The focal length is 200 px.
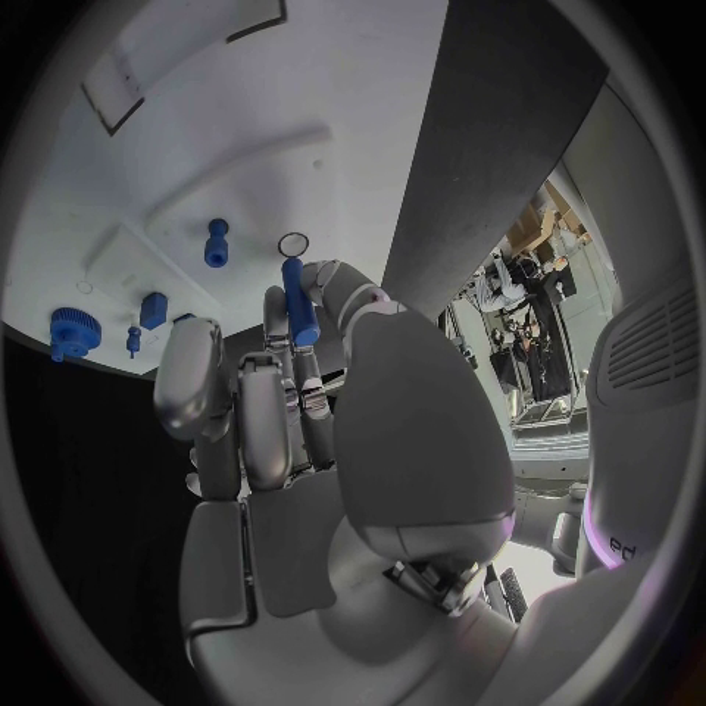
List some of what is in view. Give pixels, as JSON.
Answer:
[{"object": "slim blue pin", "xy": [299, 308]}]

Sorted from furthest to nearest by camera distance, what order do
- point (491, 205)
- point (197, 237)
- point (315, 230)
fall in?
1. point (491, 205)
2. point (315, 230)
3. point (197, 237)

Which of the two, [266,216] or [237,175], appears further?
[266,216]

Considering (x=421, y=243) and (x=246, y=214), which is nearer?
(x=246, y=214)

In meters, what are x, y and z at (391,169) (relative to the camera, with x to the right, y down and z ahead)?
(0.027, -0.091, 0.102)

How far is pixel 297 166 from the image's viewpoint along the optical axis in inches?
3.23

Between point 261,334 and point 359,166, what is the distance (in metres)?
0.217

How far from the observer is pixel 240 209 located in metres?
0.090

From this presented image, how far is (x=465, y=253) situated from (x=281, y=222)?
228 millimetres

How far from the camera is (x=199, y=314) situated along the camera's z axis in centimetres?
15.7

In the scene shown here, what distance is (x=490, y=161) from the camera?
0.102 m

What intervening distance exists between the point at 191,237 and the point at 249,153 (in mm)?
55

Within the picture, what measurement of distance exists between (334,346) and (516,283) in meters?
2.543

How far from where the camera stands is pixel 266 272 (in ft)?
0.480

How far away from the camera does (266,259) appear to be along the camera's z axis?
133 mm

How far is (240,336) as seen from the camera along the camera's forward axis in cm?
23.8

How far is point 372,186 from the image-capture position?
11.0cm

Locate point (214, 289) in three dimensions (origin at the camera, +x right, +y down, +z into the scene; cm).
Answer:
(-11.1, -4.2, 13.8)
